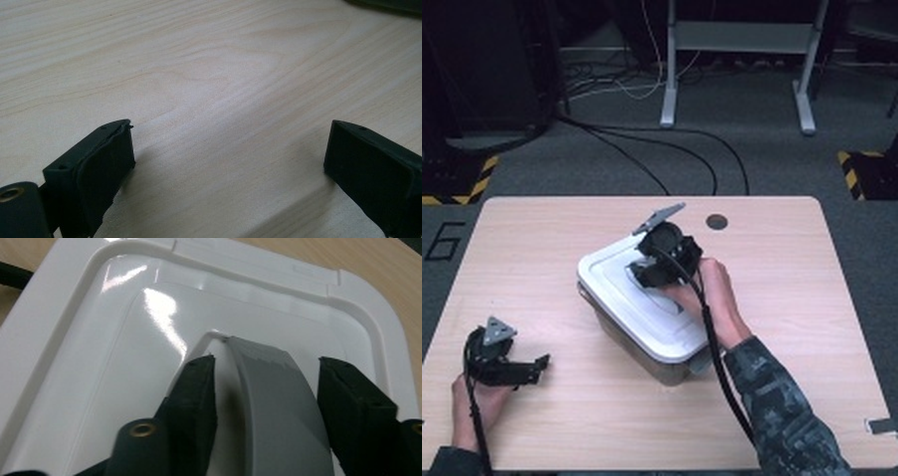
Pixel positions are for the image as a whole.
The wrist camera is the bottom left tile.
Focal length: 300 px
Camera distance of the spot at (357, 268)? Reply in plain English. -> Relative to the camera, the spot at (357, 268) sits at a depth of 338 millimetres.
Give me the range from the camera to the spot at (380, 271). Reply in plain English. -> The spot at (380, 271) has a depth from the camera of 337 millimetres.
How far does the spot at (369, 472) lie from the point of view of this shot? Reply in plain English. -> In this image, the depth of the spot at (369, 472) is roughly 71 millimetres.
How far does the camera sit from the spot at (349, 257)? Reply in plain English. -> Measured from the camera, the spot at (349, 257) is 346 millimetres away.
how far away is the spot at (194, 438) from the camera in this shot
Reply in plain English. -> The spot at (194, 438) appears at a camera distance of 72 millimetres.
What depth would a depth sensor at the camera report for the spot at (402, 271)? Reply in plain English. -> In this image, the depth of the spot at (402, 271) is roughly 337 millimetres.
